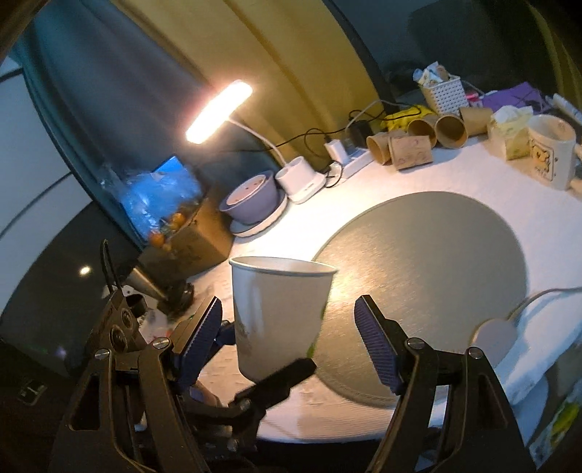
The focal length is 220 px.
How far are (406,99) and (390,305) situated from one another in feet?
2.004

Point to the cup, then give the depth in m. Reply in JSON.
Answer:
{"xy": [280, 312], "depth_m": 0.113}

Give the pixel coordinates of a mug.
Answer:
(553, 153)

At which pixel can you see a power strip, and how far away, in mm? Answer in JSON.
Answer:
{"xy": [349, 160], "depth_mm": 508}

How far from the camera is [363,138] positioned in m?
0.484

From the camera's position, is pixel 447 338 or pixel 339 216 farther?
pixel 339 216

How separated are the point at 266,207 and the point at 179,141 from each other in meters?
0.340

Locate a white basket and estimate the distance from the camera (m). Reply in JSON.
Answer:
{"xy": [443, 95], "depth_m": 0.341}

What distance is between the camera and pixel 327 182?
0.542 m

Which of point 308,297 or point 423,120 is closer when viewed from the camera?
point 308,297

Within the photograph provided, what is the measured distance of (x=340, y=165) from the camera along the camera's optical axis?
513mm

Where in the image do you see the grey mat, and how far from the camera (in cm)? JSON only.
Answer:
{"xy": [429, 276], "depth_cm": 21.8}

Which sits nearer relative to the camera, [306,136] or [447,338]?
[447,338]

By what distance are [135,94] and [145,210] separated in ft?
1.184

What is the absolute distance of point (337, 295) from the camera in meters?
0.283

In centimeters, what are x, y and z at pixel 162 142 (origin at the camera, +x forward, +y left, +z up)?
(54.8, 37.6, 28.6)

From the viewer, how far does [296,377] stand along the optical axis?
11.2cm

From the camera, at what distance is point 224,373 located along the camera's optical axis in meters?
0.280

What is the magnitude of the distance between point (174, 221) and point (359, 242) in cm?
41.6

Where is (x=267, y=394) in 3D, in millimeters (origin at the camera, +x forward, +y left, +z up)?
(106, 12, -90)

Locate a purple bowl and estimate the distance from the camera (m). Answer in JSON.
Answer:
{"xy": [251, 196], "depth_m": 0.496}

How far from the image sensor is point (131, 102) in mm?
448

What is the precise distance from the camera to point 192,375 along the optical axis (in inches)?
2.81
